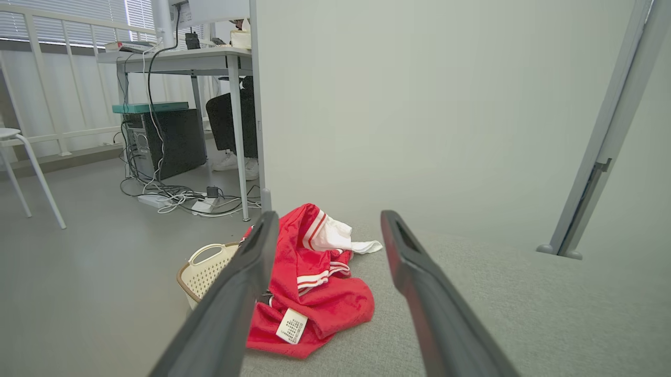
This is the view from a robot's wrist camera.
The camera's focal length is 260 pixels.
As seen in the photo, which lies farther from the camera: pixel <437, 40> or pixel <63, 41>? Pixel <63, 41>
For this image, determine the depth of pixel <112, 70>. 7.8 ft
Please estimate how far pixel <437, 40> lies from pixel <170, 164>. 6.5 ft
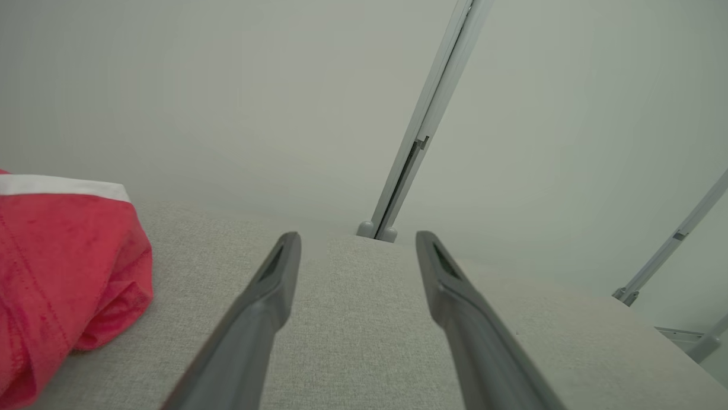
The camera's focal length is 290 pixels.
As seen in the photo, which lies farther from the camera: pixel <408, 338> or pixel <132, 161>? Pixel <132, 161>
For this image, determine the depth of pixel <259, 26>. 1.9 ft
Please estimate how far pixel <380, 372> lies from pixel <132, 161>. 2.4 ft
